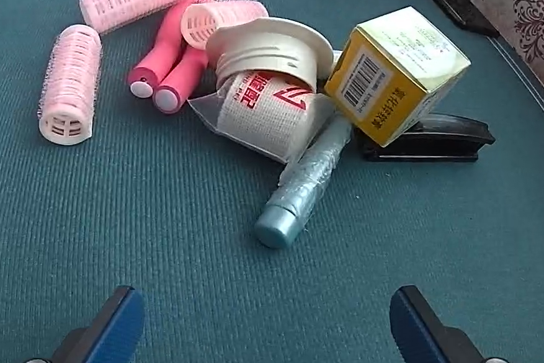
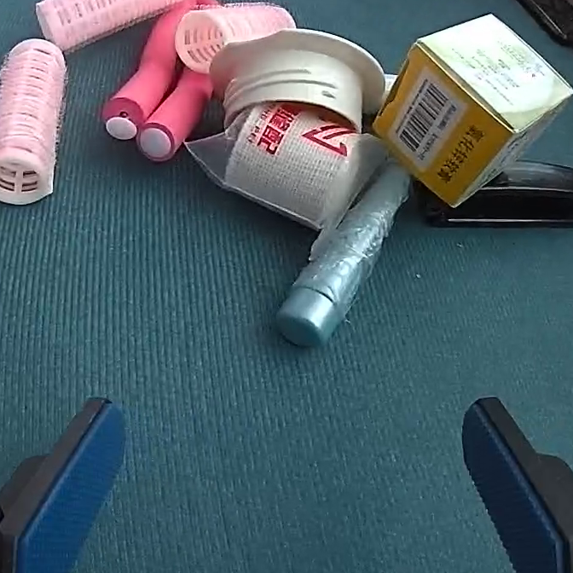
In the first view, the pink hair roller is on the left.
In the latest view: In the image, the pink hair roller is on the left.
